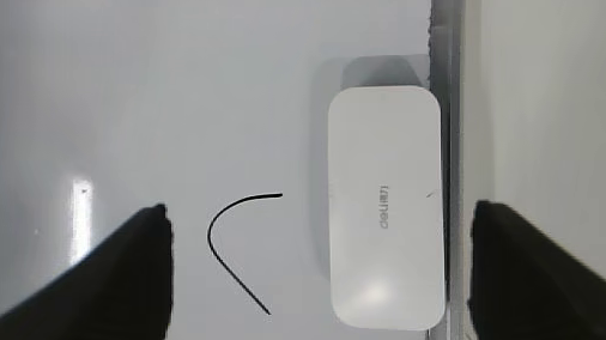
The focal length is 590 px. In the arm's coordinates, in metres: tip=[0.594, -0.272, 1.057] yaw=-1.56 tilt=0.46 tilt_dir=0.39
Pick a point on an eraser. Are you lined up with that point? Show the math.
Eraser: at (386, 207)
Spot straight below the gripper: (379, 161)
Gap right in the picture ≈ 0.004 m
Gap up in the picture ≈ -0.027 m
Picture right, in the arm's axes = (cos(yaw), sin(yaw)) = (cos(-1.56), sin(-1.56)) = (0.011, -1.000)
Picture up, in the arm's axes = (-sin(yaw), cos(yaw)) = (1.000, 0.011)
Move = gap right × picture right + gap up × picture up = 0.004 × (0.011, -1.000) + (-0.027) × (1.000, 0.011) = (-0.027, -0.004) m
Target = tip + move = (0.594, -0.272) + (-0.027, -0.004) = (0.567, -0.276) m
Distance to move = √((-0.027)² + (-0.004)²) = 0.027 m
Lined up (within 0.02 m)? 0.027 ≥ 0.02, so no
